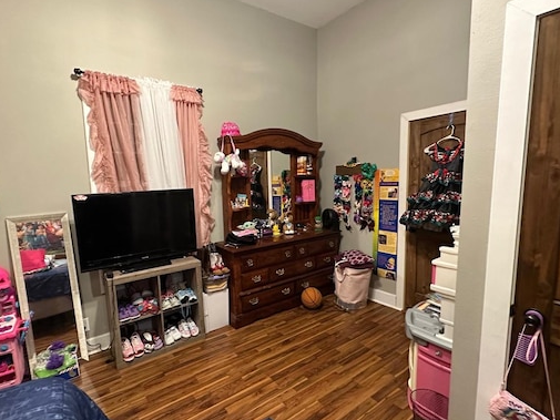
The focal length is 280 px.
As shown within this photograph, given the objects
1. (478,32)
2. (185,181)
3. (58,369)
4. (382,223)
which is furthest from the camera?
(382,223)

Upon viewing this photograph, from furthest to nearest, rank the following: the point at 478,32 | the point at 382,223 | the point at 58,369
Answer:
the point at 382,223
the point at 58,369
the point at 478,32

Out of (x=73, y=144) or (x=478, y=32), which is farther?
(x=73, y=144)

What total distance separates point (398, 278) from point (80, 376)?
3008 millimetres

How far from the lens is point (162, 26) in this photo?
246cm

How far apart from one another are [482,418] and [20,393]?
189 centimetres

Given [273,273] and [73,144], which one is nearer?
[73,144]

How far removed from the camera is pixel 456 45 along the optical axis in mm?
2513

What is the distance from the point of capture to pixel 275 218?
3308 mm

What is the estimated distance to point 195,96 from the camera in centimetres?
263

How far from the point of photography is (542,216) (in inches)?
42.0

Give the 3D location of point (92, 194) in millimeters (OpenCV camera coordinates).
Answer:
(-1414, -115, 1974)

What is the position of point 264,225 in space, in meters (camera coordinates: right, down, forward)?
(-0.19, 0.18, 3.11)

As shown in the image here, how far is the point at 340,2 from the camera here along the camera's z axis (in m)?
3.11

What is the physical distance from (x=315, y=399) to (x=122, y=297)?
1.74 meters

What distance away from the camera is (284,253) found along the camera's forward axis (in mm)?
2933

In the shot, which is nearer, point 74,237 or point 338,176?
point 74,237

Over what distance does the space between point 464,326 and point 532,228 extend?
499 mm

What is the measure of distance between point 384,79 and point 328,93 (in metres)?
0.74

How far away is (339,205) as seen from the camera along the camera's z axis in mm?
3478

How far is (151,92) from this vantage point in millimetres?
2378

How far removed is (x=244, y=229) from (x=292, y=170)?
38.9 inches

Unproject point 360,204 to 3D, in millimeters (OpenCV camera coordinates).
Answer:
(915, -59, 3290)
